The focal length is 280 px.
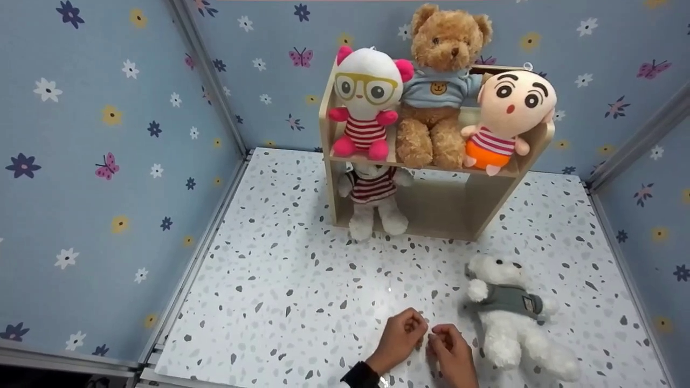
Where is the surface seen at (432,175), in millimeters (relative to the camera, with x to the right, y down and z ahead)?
(264, -75, 940)

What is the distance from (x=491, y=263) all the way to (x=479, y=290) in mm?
92

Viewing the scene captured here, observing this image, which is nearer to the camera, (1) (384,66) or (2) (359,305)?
(1) (384,66)

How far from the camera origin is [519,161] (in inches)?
22.42

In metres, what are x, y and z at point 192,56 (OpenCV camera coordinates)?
(-0.419, -0.369, 0.742)

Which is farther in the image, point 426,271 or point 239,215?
point 239,215

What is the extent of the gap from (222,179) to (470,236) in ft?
2.620

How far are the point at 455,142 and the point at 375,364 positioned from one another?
1.494ft

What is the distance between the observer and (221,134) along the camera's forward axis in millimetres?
916

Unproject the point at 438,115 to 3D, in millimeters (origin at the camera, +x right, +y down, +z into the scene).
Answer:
(171, -163, 567)

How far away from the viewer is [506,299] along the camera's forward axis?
0.621 meters

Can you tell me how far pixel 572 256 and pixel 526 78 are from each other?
1.862ft

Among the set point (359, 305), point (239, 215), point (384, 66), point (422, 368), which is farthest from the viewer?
point (239, 215)

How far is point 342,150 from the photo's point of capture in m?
0.564

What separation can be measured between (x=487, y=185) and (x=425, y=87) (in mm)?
480

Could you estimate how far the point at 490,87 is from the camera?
48.4cm

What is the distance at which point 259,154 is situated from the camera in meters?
1.004

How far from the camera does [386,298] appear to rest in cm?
70.8

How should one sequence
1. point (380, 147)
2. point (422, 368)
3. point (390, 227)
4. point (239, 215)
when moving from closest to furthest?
point (380, 147) → point (422, 368) → point (390, 227) → point (239, 215)

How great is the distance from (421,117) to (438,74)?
0.281 ft

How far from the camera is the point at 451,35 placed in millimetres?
484

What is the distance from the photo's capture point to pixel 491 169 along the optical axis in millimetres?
539

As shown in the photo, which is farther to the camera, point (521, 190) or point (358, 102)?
point (521, 190)
